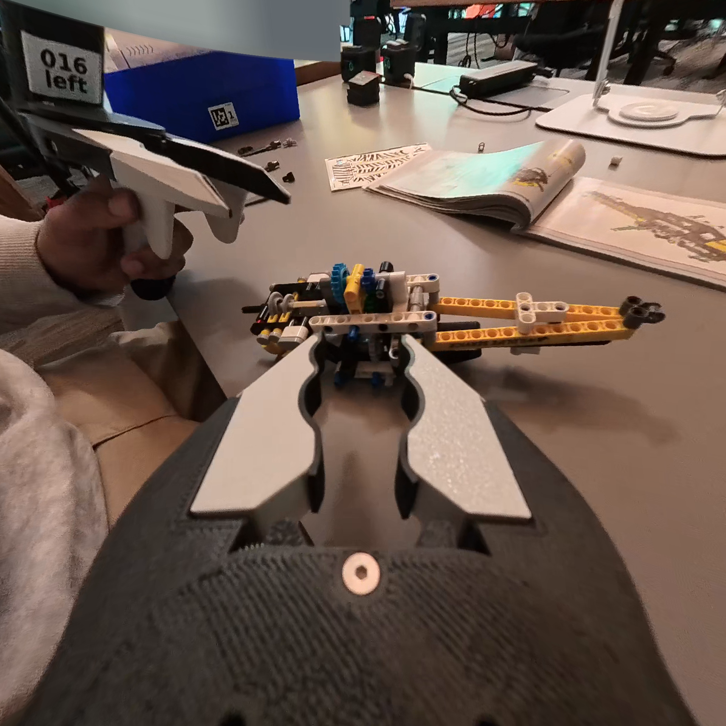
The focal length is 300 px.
Order the point at (591,91) and the point at (96,52) by distance to the camera: which is closest? The point at (96,52).
Compute the depth of the point at (565,317) in camera coordinates. 16.1 centimeters.
What's the range from the camera to the point at (69,362)? 27.8 centimeters.
Report the point-to-point distance between the point at (591,91) and the point at (11,417). 79.8 centimeters.
How far are the point at (69,362) and the point at (708,333) from each other? 49.2 centimeters.
What's the camera's distance to the point at (323,215)? 32.9 centimeters.
Camera-to-point at (11,417) range? 15.3 centimeters.
What depth does the camera see the point at (708,333) at? 19.1 centimeters.
